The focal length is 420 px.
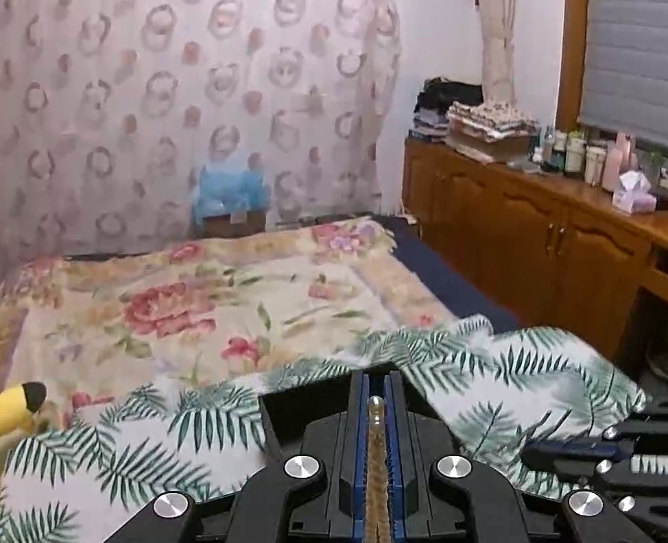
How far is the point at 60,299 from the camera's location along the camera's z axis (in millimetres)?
1077

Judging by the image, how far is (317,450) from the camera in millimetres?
91

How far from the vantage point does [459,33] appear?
2095 mm

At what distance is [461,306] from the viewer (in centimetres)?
111.0

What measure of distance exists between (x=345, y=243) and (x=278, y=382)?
74.6cm

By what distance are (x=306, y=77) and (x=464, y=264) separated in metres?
1.218

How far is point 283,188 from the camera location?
2161mm

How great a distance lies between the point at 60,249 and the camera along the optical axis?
1.839 metres

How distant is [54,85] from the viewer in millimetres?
1517

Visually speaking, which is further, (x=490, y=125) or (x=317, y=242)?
(x=490, y=125)

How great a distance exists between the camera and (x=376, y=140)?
2236mm

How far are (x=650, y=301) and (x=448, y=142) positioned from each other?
1.246 meters

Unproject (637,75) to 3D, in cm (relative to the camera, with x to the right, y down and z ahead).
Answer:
(126.8, -85.8, 131.4)

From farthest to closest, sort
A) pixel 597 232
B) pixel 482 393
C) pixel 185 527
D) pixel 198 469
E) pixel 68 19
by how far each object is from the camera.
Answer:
pixel 68 19, pixel 597 232, pixel 482 393, pixel 198 469, pixel 185 527

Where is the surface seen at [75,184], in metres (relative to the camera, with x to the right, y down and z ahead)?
(-1.270, -0.421, 1.749)

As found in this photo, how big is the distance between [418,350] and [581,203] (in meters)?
0.979

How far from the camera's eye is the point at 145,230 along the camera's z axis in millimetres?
1988

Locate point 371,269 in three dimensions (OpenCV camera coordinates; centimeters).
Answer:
(11.6, -0.7, 131.1)

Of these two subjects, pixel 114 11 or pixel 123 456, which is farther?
pixel 114 11

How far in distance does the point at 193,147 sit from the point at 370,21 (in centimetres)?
110.8

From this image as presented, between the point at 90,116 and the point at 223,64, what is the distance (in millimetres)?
689

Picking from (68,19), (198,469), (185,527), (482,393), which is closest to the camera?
(185,527)

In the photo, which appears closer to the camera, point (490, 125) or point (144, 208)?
point (490, 125)
